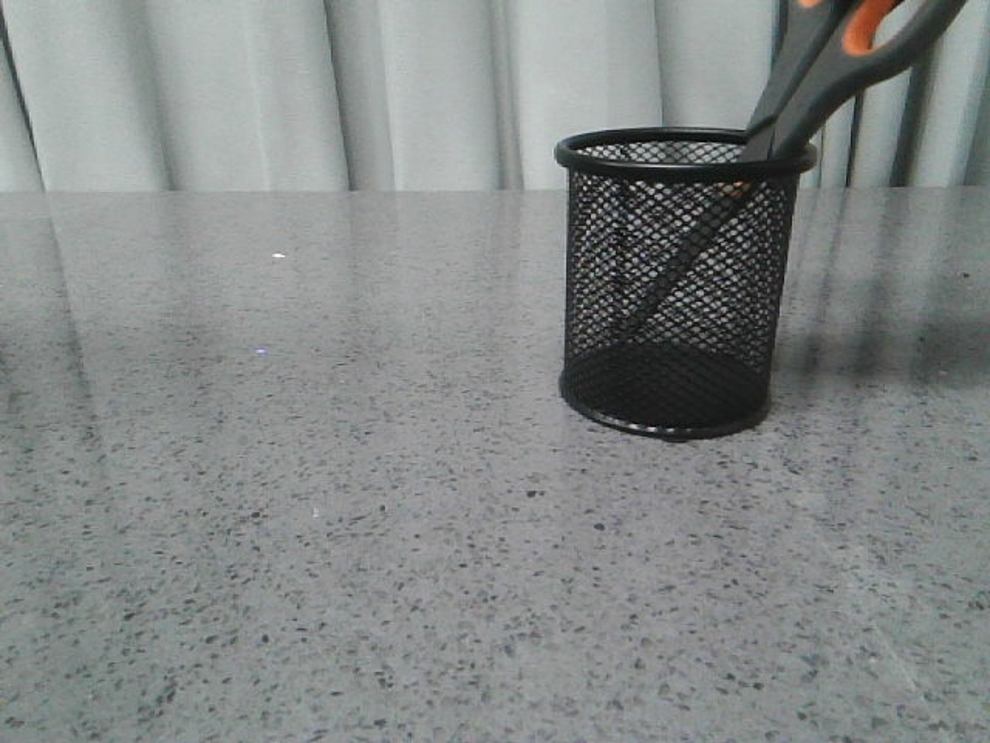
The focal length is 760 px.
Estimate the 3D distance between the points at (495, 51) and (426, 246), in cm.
18.6
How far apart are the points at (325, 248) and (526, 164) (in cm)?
19.6
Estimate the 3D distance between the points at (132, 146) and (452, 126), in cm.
27.6
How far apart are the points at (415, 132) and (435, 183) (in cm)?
4.7
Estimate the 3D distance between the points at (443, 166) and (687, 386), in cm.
45.8
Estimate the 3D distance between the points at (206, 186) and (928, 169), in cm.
65.5
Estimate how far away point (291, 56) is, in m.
0.626
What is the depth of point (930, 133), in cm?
67.2
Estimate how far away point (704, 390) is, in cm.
26.3
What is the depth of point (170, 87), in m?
0.683
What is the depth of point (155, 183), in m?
0.672
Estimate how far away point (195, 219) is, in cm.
72.2
